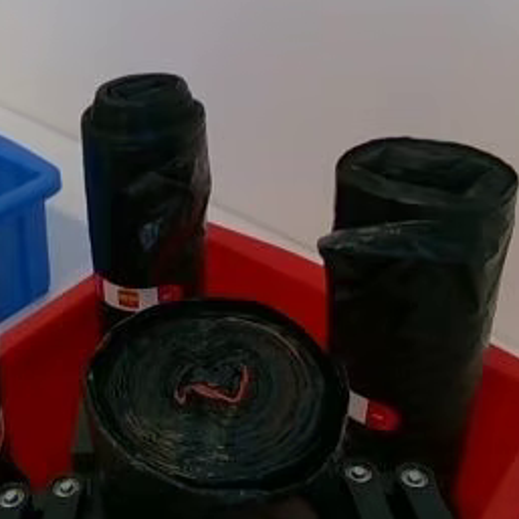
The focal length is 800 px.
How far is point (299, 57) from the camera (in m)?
0.408
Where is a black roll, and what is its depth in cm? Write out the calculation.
Pixel: (144, 122)
Edges: (87, 206), (208, 196)
Span in the image = sqrt((208 - 87)^2 + (206 - 196)^2) = 121 px
Physical span: about 4.0 cm
Depth = focal length * physical span / span in the image = 800 * 4.0 / 121 = 26.4 cm
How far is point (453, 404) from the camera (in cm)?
22.8
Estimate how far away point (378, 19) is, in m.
0.370
